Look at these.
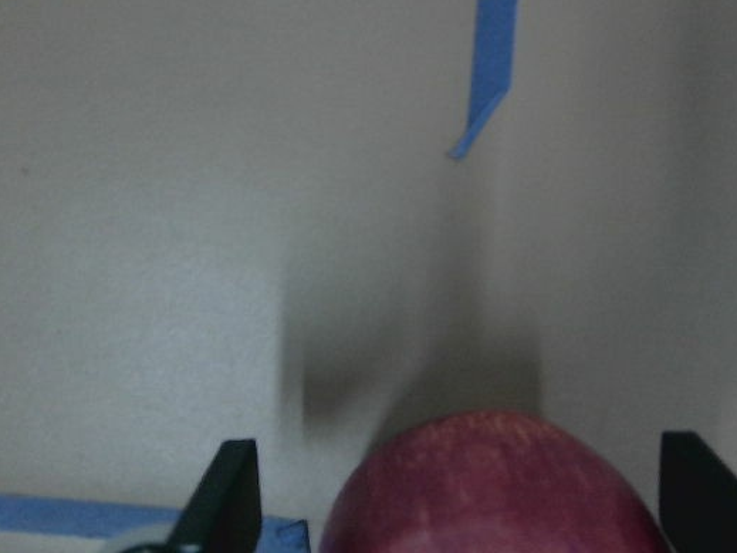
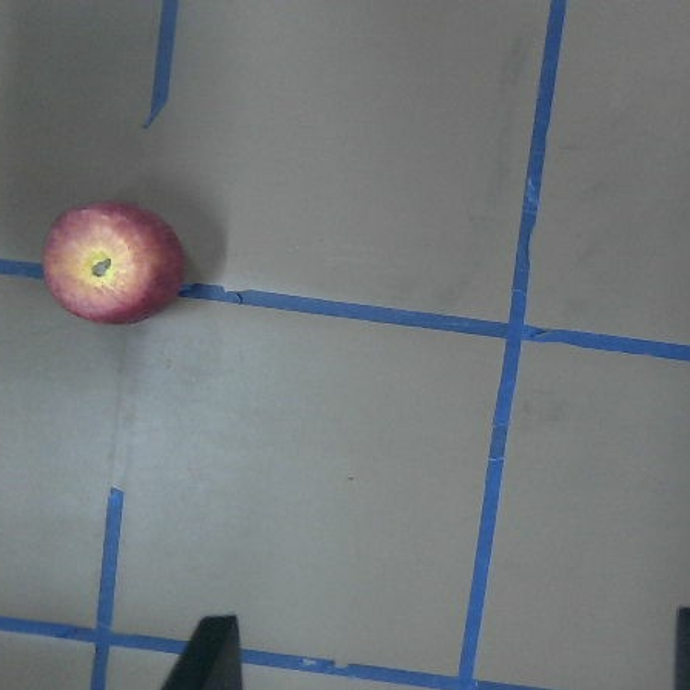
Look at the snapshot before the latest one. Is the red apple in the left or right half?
right
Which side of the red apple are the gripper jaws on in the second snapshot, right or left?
right
